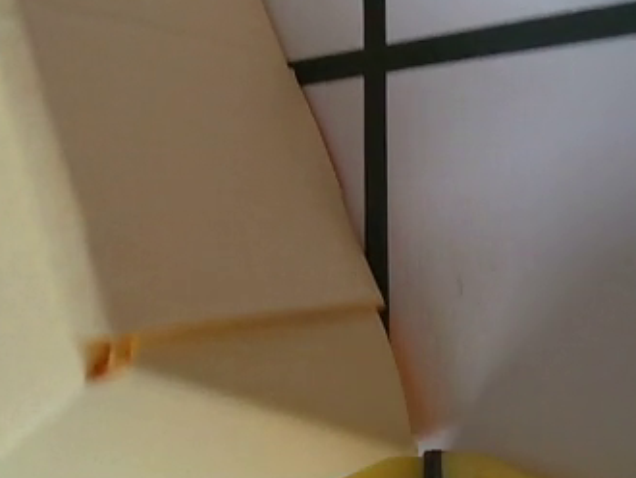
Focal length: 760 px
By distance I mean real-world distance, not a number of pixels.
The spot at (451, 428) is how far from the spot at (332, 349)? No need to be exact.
2 cm
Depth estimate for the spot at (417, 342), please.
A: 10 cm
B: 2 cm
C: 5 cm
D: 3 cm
A: 10 cm
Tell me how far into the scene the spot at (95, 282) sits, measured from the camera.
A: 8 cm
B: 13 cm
A: 8 cm
